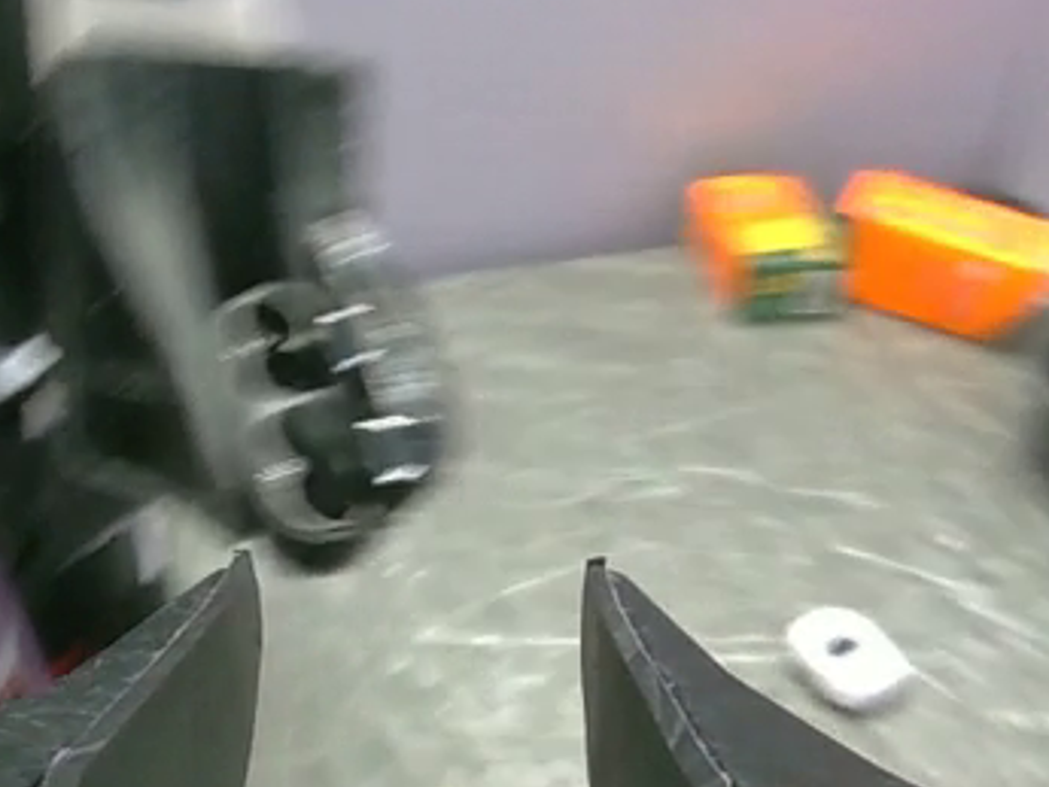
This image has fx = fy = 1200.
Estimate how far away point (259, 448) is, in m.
0.236
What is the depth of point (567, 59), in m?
0.825
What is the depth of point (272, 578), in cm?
64.3
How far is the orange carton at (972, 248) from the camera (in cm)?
83.9
